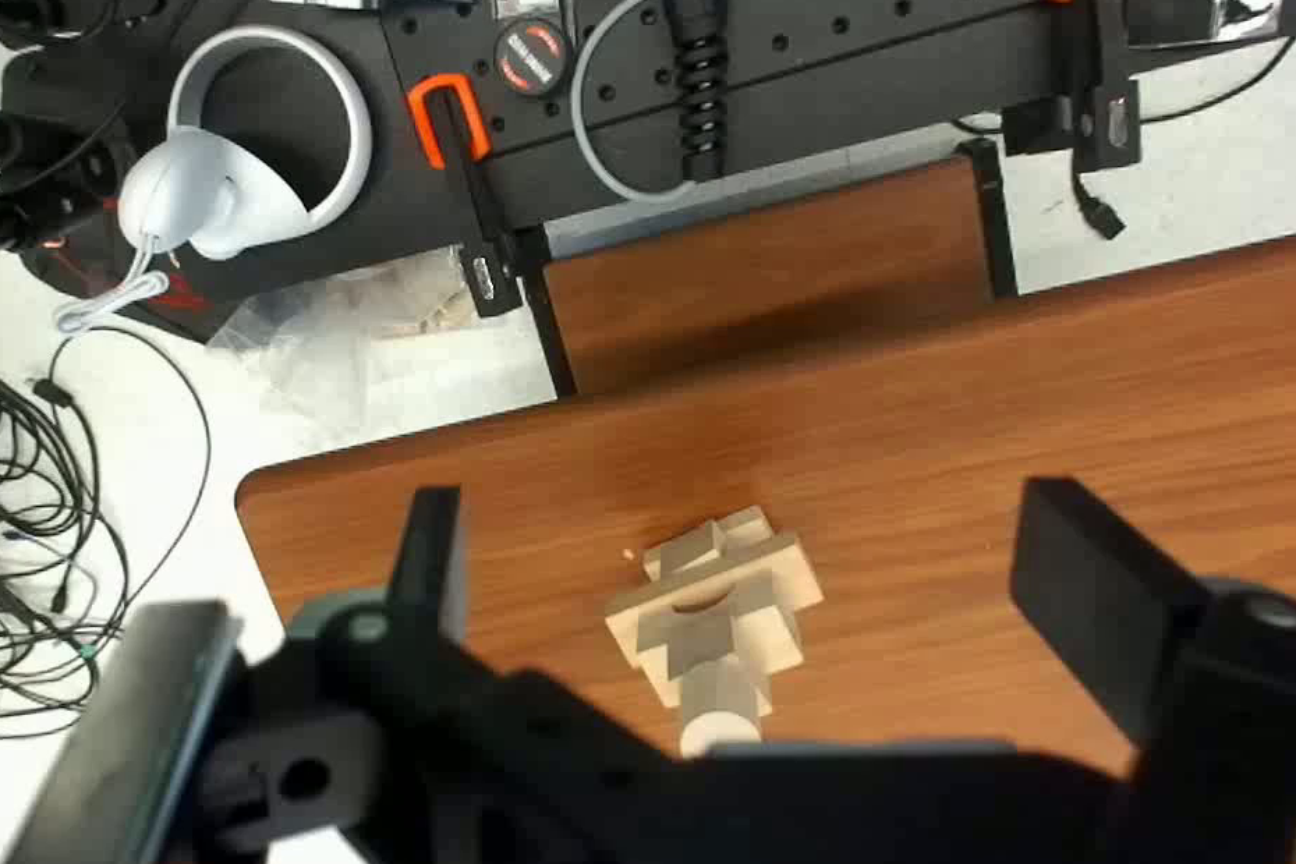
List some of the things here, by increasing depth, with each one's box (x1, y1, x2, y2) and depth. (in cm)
1. wooden block: [679, 658, 761, 757]; 35.8 cm
2. wooden block: [725, 576, 804, 673]; 40.7 cm
3. orange black clamp: [407, 74, 523, 316]; 45.4 cm
4. wooden block: [644, 521, 726, 581]; 46.0 cm
5. wooden block: [718, 506, 773, 548]; 47.4 cm
6. clear plastic bag: [208, 249, 477, 435]; 117.4 cm

